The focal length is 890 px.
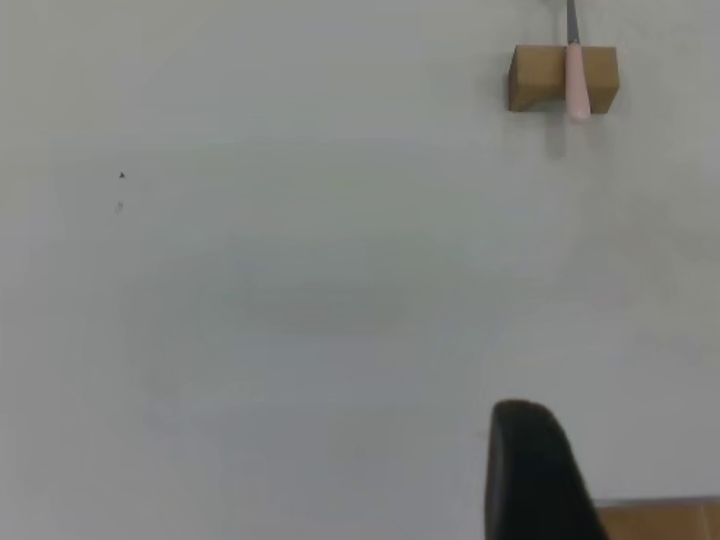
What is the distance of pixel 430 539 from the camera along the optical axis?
458 mm

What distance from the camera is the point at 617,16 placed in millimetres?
607

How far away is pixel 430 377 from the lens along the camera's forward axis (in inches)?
19.53

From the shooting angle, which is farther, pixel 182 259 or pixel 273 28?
pixel 273 28

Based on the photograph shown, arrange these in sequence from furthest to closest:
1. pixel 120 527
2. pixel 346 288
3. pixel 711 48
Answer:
pixel 711 48 → pixel 346 288 → pixel 120 527

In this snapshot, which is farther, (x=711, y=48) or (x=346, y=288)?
(x=711, y=48)

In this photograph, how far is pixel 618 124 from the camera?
1.866 feet

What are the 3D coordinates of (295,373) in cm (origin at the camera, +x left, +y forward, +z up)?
(3.6, 49.7, -5.8)

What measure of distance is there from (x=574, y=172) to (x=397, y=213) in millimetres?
113

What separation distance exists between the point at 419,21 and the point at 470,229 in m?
0.163

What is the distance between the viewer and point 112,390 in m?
0.492

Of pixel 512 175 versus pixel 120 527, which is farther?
pixel 512 175

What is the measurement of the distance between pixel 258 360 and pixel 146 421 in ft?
0.226

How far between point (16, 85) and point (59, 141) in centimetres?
5.6

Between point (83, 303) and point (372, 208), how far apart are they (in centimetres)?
17.9

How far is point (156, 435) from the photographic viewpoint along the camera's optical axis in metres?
0.481

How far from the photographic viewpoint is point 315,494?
0.468m

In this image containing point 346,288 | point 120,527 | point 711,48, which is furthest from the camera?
point 711,48

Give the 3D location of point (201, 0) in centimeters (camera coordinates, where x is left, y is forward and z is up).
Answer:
(10.9, 61.4, 18.6)

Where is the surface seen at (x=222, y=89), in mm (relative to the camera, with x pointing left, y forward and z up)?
(90, 582, 119)

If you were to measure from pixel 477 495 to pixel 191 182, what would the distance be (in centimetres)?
25.2

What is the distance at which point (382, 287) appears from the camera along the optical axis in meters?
0.520

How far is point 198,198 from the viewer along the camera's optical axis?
21.49 inches
